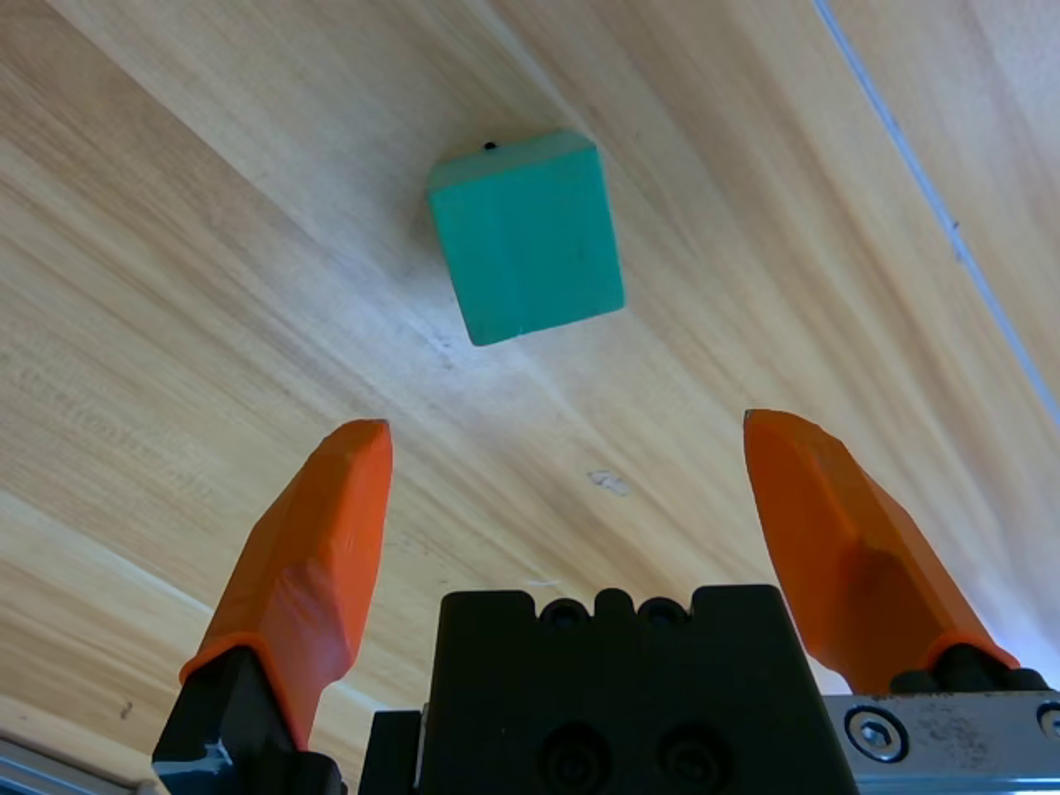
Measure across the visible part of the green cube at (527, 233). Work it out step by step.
Real size ≈ 4.0 cm
Endpoints: (445, 256), (610, 212)
Apparent size = √((610 − 445)² + (256 − 212)²) = 171 px
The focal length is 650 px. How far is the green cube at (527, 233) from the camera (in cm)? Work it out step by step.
Distance from the camera = focal length × real size ÷ apparent size = 650 × 4.0 ÷ 171 = 15.2 cm
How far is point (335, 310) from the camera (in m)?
0.198
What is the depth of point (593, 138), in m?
0.183
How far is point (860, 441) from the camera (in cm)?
24.2
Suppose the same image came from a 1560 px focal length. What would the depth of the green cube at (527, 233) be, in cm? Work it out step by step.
Distance from the camera = focal length × real size ÷ apparent size = 1560 × 4.0 ÷ 171 = 36.5 cm
